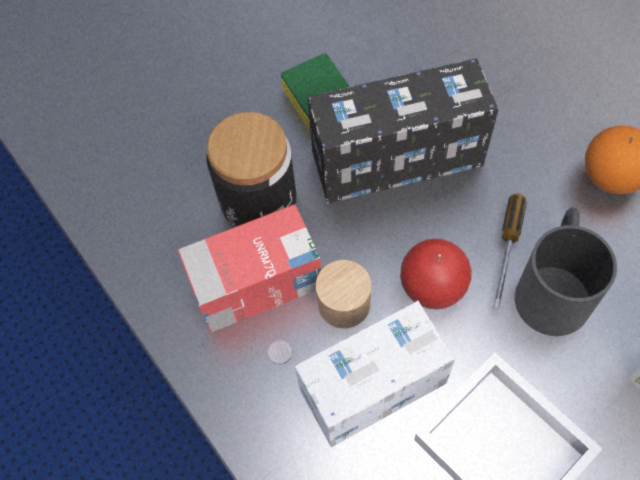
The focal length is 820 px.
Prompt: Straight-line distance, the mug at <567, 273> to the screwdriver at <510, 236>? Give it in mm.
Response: 66 mm

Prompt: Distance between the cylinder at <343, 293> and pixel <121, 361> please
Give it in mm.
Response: 924 mm

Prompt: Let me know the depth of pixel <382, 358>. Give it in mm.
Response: 707 mm

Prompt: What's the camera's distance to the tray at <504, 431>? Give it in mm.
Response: 748 mm

